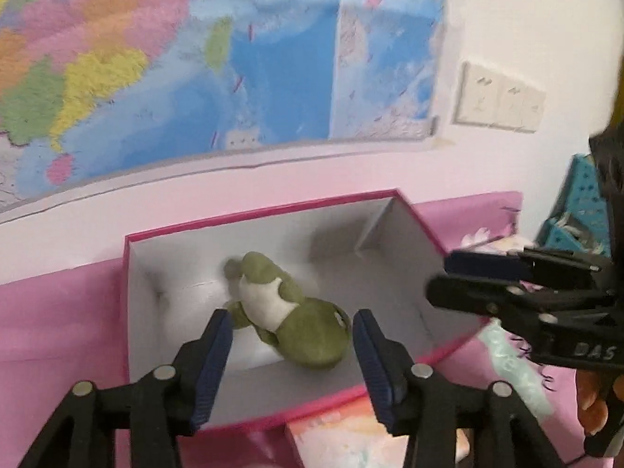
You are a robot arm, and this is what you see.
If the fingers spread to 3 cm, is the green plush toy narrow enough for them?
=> Nope.
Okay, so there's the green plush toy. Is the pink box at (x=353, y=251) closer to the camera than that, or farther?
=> Farther.
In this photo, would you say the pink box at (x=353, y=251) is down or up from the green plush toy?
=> Up.
